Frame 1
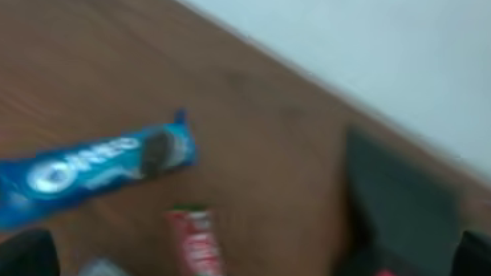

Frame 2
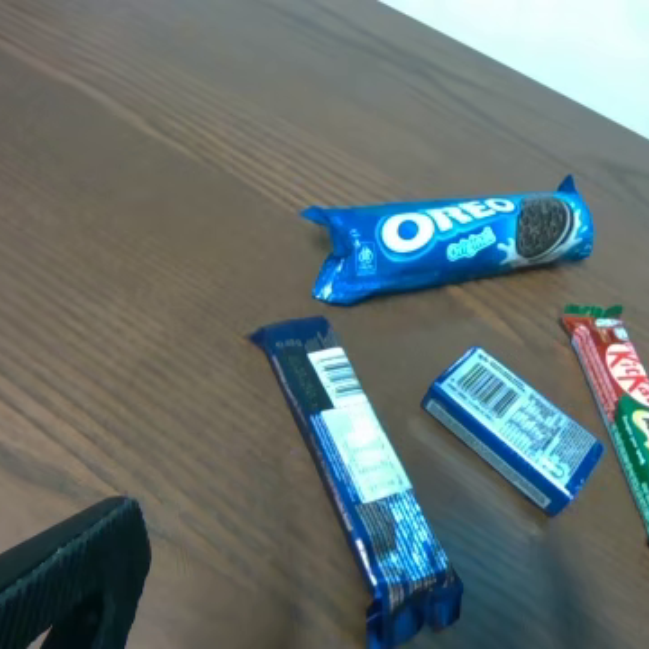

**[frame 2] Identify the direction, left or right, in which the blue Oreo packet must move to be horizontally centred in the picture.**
left

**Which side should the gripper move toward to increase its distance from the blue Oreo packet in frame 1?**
right

